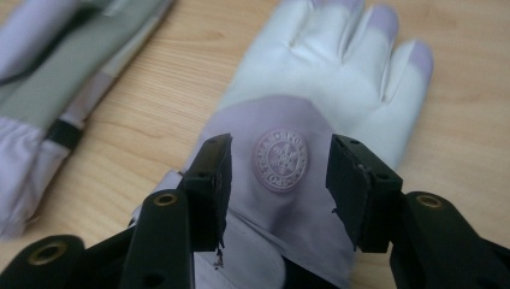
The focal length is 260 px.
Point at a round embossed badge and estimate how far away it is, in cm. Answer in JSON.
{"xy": [280, 153], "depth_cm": 15.0}
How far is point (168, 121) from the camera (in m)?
0.18
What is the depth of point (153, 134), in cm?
17.8
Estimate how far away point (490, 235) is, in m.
0.14
